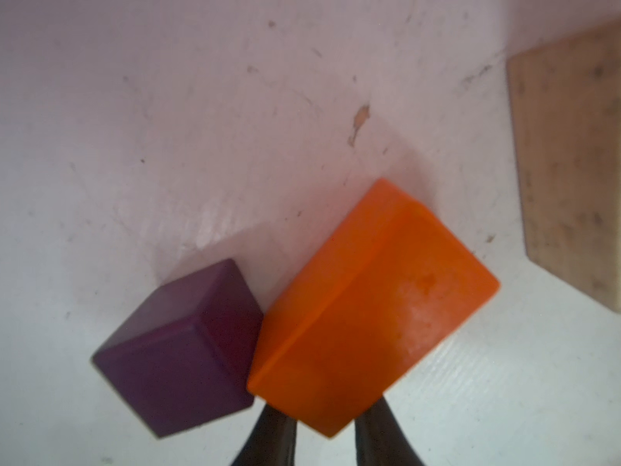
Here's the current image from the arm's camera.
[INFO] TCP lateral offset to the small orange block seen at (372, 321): 12 millimetres right
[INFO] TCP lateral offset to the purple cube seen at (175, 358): 35 millimetres left
